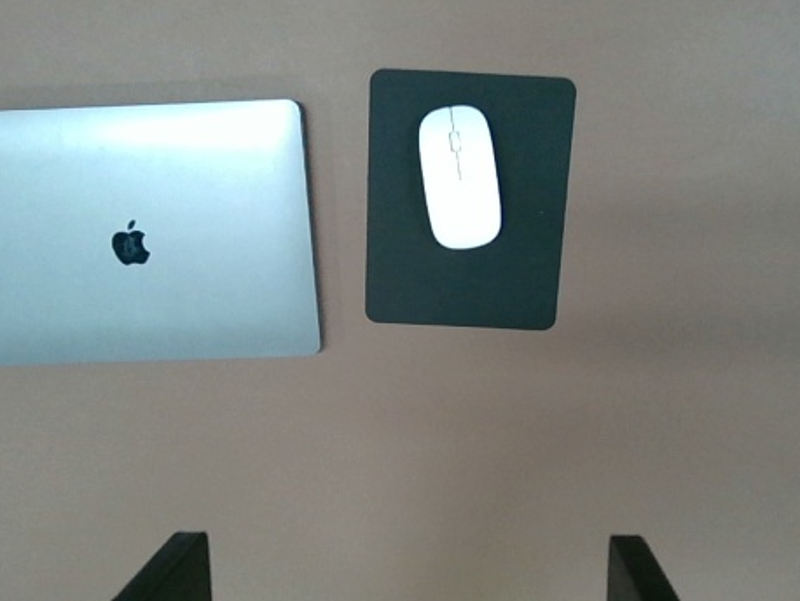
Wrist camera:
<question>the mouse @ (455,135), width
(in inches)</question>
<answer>I'd estimate 2.3 in.</answer>
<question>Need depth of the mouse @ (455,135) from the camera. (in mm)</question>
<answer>Close to 522 mm.</answer>
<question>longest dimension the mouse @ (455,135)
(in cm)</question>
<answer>Best guess, 11.0 cm.</answer>
